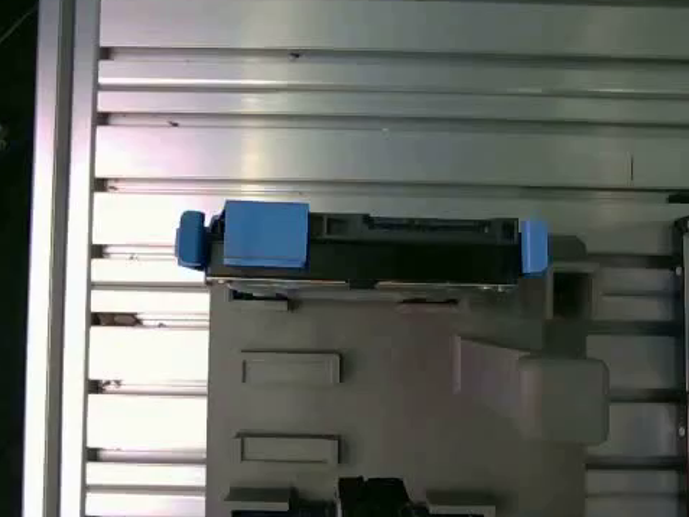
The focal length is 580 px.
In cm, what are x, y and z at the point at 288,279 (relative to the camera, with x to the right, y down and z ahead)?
(-1.8, 0.7, 18.3)

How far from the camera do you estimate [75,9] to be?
34.6 centimetres

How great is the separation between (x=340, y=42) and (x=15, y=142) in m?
1.06

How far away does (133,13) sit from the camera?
1.140 feet

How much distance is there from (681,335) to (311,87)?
266mm

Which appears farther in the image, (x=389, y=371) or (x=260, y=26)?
(x=260, y=26)

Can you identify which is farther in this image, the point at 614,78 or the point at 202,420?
the point at 614,78

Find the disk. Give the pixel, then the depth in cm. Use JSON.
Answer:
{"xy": [371, 246], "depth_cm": 18.4}

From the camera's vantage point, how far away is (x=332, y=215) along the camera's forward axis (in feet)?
0.61

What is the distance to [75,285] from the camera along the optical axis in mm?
333

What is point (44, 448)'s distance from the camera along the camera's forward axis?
0.32 metres

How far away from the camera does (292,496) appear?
315mm

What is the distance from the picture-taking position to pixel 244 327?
326mm

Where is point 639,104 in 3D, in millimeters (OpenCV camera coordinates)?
(177, -92, 351)

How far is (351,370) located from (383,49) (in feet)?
0.63

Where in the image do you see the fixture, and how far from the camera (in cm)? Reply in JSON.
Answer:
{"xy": [406, 409], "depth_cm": 32.5}

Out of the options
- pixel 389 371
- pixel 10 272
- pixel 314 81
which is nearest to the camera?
pixel 389 371

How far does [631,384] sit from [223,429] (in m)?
0.24

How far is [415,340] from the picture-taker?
327mm
